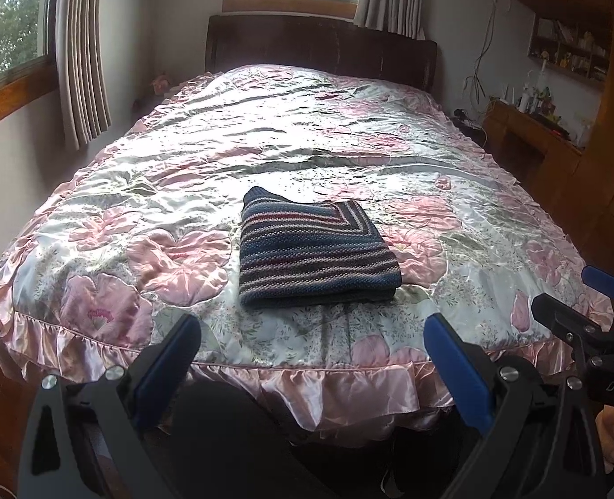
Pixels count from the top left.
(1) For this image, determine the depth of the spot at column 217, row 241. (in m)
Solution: 0.516 m
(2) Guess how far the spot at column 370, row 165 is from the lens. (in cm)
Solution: 88.1 cm
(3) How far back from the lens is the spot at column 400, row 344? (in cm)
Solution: 40.5 cm
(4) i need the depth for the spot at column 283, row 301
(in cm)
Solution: 42.1 cm
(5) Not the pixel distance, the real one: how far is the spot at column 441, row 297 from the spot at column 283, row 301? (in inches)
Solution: 11.7 in
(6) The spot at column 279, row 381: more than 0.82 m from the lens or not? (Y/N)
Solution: N
